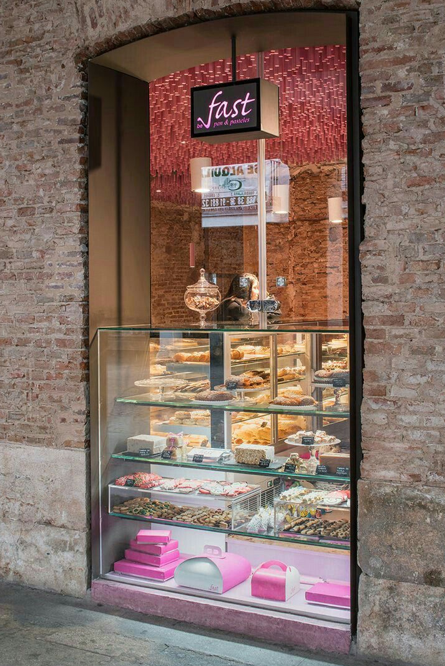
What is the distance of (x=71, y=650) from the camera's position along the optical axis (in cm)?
392

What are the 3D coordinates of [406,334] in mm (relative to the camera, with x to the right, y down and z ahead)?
(944, 10, 3715)

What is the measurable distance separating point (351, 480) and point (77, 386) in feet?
6.24

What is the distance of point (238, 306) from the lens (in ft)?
17.0

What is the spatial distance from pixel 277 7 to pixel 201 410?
93.9 inches

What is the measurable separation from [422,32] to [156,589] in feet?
11.6

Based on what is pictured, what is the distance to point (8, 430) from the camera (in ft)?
16.5

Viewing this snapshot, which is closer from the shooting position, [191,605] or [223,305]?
[191,605]

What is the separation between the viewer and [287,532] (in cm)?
416

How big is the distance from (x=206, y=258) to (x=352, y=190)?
6.11 ft

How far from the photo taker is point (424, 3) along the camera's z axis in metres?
3.64

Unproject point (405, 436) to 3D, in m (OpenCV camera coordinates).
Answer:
(0.94, 0.53, 3.72)

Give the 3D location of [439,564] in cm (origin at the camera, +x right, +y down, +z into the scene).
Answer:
(110, 117, 366)

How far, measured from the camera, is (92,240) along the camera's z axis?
4730 millimetres

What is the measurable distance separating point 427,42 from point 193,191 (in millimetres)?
2336

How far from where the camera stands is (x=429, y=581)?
3.68 meters

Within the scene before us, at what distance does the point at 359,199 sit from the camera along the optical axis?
382cm

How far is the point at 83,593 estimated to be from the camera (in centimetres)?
470

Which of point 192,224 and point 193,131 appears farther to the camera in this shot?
point 192,224

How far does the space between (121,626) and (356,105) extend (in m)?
3.23
